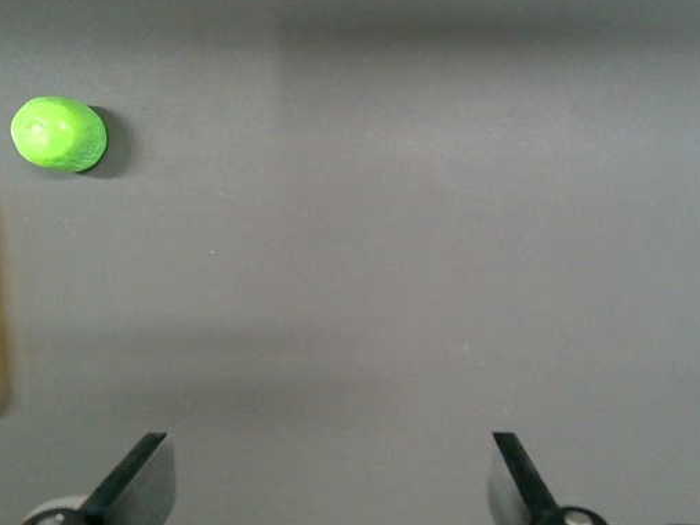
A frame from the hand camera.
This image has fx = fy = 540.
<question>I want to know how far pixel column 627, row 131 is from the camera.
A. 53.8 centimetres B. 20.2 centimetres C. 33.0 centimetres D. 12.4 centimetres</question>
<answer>A. 53.8 centimetres</answer>
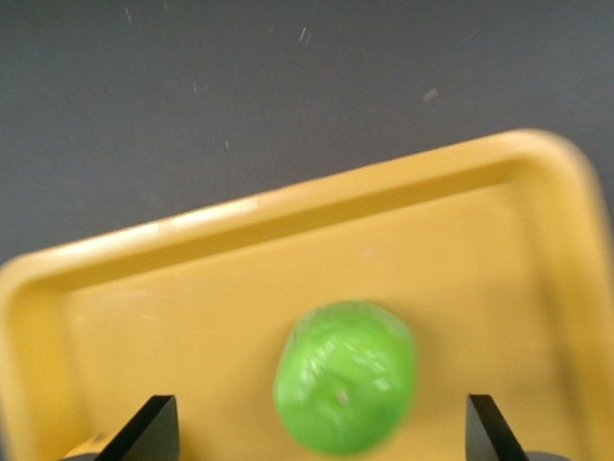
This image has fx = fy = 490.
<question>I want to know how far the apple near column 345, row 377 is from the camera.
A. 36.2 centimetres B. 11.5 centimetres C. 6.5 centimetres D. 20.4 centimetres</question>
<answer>D. 20.4 centimetres</answer>
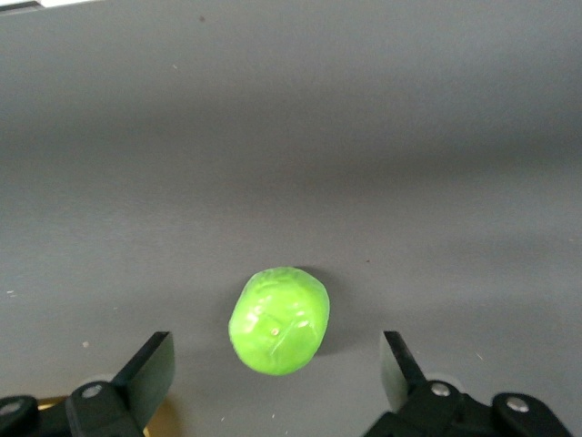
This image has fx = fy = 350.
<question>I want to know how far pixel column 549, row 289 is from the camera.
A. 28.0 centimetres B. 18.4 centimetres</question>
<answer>A. 28.0 centimetres</answer>
